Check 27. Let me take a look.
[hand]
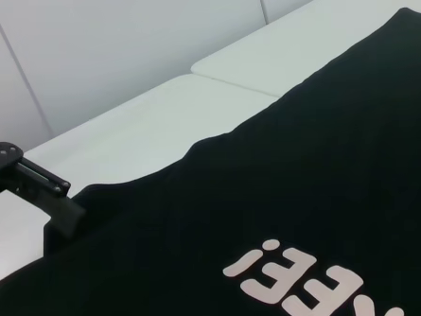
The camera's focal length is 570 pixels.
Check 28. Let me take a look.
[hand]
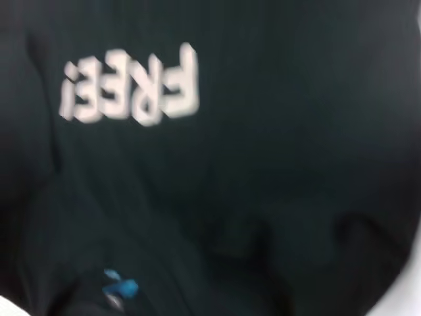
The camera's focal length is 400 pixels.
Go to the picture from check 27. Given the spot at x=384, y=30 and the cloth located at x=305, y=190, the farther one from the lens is the spot at x=384, y=30.
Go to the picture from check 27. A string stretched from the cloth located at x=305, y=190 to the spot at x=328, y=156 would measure 2 in.
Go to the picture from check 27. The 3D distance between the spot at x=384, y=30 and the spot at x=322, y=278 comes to 18 in.
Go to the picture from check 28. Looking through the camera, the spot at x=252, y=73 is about 10 in away.
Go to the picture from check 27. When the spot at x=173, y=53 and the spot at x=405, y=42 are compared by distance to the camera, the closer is the spot at x=405, y=42.
